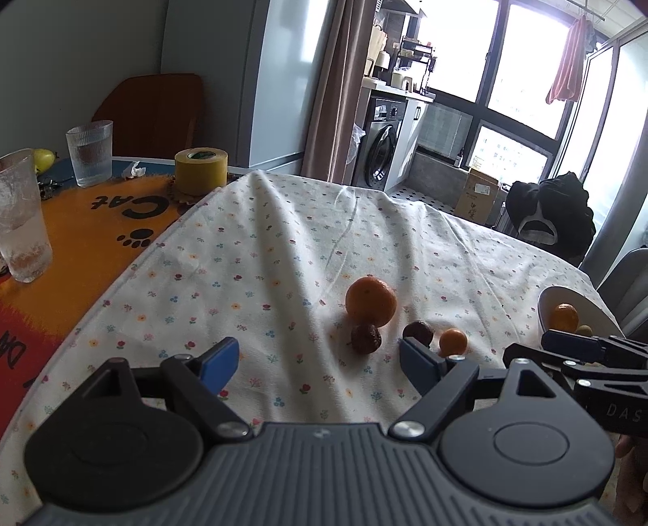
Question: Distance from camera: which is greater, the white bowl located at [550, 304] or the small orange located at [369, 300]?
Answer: The white bowl

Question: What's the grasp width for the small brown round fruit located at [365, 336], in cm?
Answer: About 2.3 cm

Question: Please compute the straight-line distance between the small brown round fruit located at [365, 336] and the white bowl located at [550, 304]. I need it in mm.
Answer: About 249 mm

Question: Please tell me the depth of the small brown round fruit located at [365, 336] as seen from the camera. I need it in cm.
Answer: About 21.9 cm

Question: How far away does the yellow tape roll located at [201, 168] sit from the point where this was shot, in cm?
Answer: About 37.4 cm

